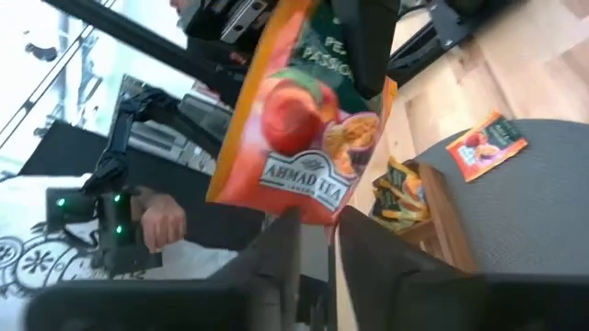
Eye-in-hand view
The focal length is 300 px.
Q: Along the viewing direction, how far away is the surface at (566, 185)?
A: about 292 mm
Q: quick q: the orange tea sachet at (304, 129) under 62 mm from the cam? (yes/no)
A: no
Q: Quick one: depth of the surface at (449, 189)?
A: about 393 mm
Q: what depth is the surface at (431, 76) at
A: about 500 mm
Q: Please tell me whether the surface at (389, 119) or the surface at (381, 304) is farther from the camera.
A: the surface at (389, 119)
Q: Tell which is farther away: the surface at (64, 85) or the surface at (474, 219).
A: the surface at (64, 85)
Q: Give the 3D distance separating the orange tea sachet at (304, 129) and the surface at (64, 85).
A: about 4275 mm
